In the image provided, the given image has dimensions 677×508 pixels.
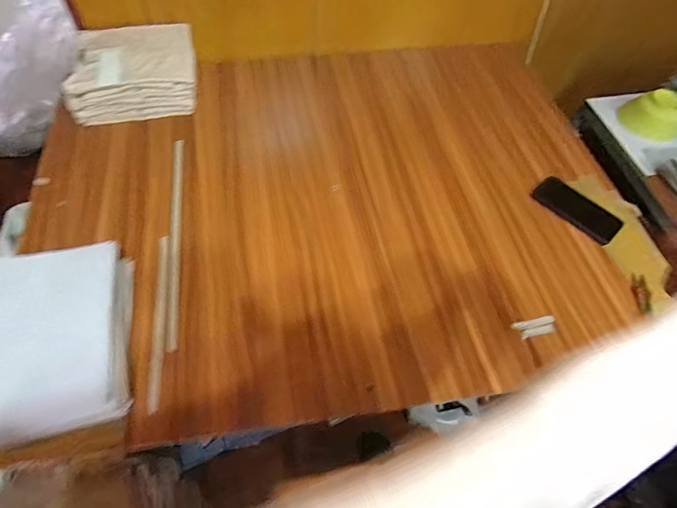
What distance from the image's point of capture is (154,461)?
2.541ft

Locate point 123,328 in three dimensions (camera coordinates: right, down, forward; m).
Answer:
(-0.343, 0.118, 0.587)

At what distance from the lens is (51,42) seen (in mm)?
1514

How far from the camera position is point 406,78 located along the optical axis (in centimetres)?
101.9

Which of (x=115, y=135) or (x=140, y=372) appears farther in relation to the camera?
(x=115, y=135)

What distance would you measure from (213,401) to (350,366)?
0.727 feet

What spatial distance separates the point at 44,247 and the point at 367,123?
724 millimetres

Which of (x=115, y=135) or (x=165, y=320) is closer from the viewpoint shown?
(x=165, y=320)

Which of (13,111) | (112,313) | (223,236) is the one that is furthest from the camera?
(13,111)

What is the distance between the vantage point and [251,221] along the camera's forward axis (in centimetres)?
75.5

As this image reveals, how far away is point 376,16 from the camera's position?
1.039 meters

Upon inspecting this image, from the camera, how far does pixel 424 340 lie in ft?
2.206

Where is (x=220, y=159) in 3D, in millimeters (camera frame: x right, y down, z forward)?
(-260, -204, 824)

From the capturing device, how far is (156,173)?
2.596 ft

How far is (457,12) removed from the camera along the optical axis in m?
1.008

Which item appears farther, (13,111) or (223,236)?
(13,111)

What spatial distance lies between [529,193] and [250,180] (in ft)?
1.952

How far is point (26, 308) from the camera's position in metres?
0.537

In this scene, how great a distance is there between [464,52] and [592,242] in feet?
1.953

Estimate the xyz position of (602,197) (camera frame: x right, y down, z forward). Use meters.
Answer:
(0.544, -0.117, 0.859)

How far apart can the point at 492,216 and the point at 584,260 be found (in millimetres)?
182

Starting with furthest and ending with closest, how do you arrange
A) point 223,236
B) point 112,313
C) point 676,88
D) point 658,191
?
1. point 676,88
2. point 658,191
3. point 223,236
4. point 112,313

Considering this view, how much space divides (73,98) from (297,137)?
0.488m
